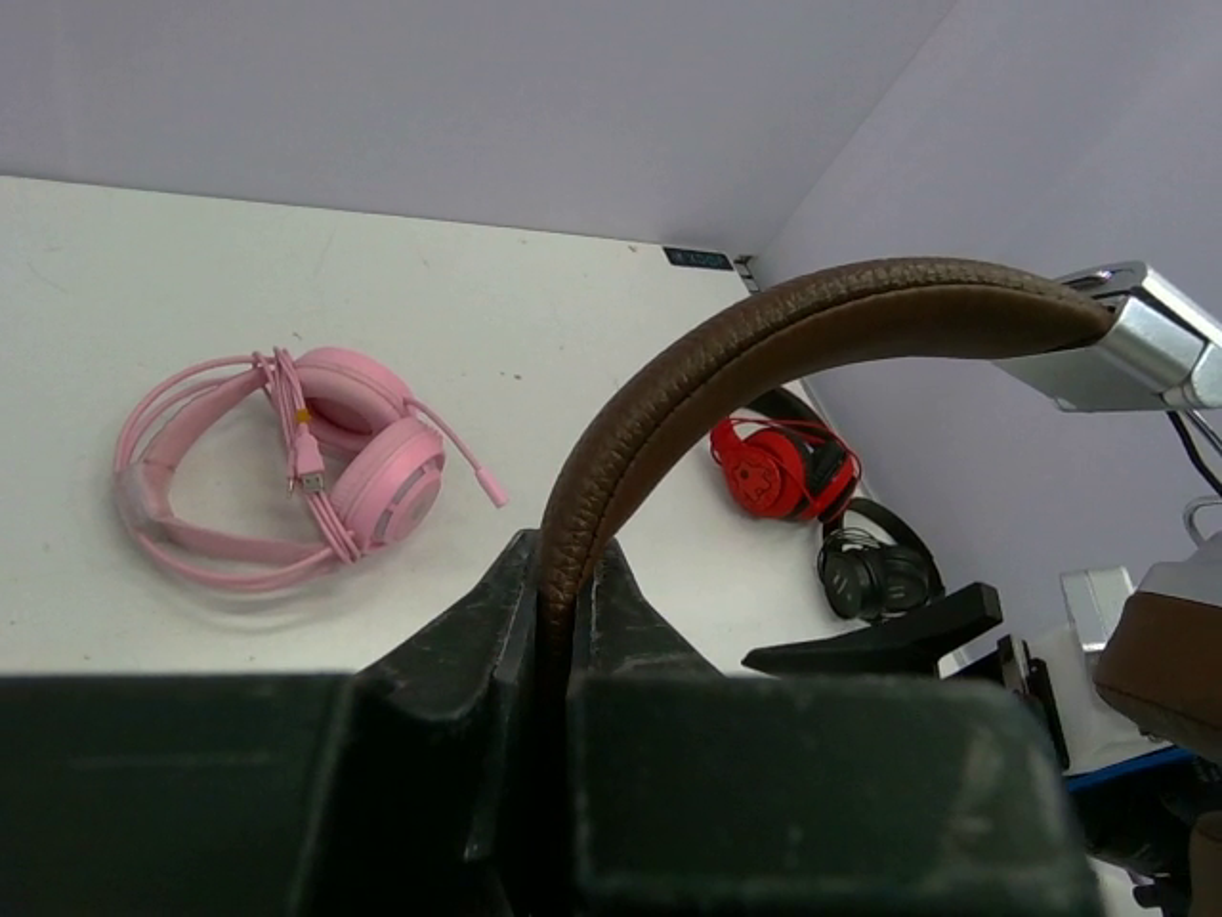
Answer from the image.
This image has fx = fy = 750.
**Question:** Which way should the camera turn, right or left, for the silver hinge to leave the frame before whatever is at the centre of the current view does?
**Answer:** Left.

**Question:** If the camera swivels sideways, in which direction, left or right, is the black headset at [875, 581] lost before it is ever centred?
**Answer:** Left.

**Question:** If the image were spun half a turn in its own plane, would the silver hinge lie to the left or right of the headphones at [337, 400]?
**Answer:** Left.

**Question:** If the aim is to nudge the headphones so it ends up nearer the black headset, should the gripper contact the headphones on its left or right side from the camera's perspective?
**Answer:** Left.

**Question:** Suppose both were swapped for identical balls at the same spots. Which ball would appear tinier, the black headset or the silver hinge?
**Answer:** The black headset.

**Question:** In a camera coordinate system whose z axis points into the scene, would the headphones sit at a higher z than the silver hinge?
**Answer:** Yes.

